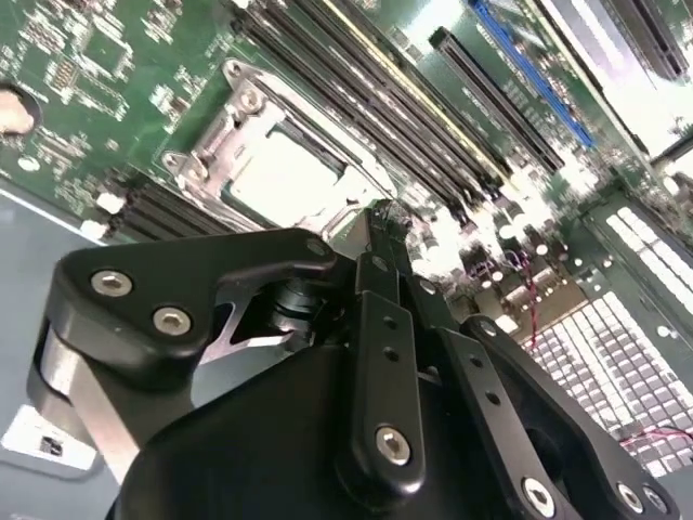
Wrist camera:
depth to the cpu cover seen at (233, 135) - 19.7 centimetres
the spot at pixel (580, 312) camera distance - 23.4 centimetres
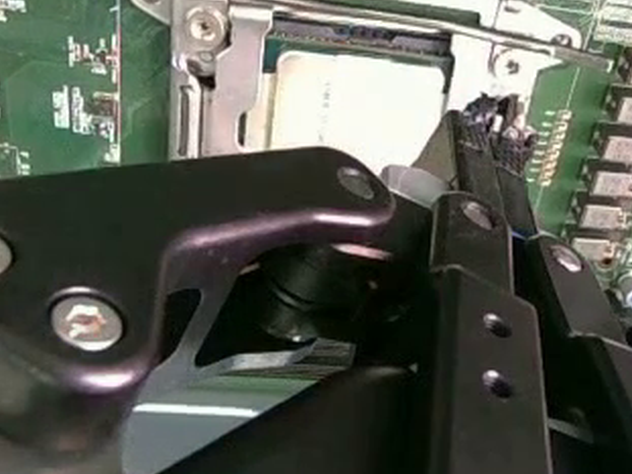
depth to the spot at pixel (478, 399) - 8.0 centimetres
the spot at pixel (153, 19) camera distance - 18.1 centimetres
